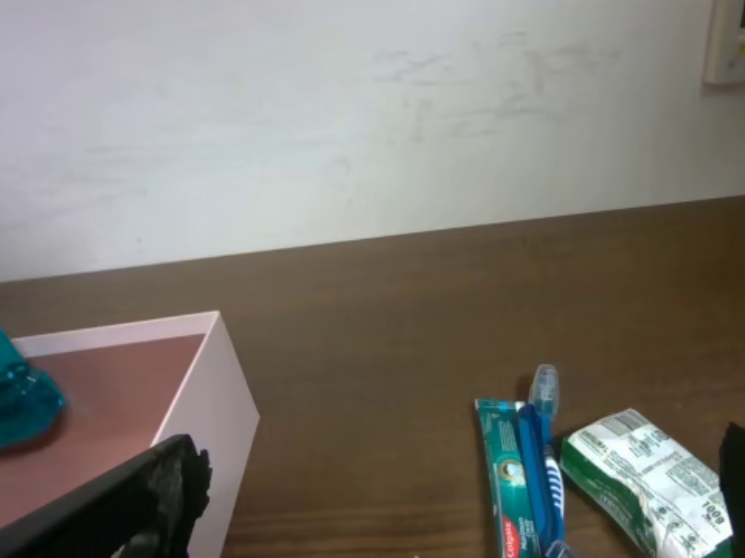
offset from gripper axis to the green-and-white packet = Right by 96 millimetres and down by 123 millimetres.
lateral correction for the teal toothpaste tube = Right.
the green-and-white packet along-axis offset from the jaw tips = 123 millimetres.
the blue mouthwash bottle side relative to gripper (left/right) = Left.
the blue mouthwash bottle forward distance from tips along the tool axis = 165 millimetres.
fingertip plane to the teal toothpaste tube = 191 millimetres.
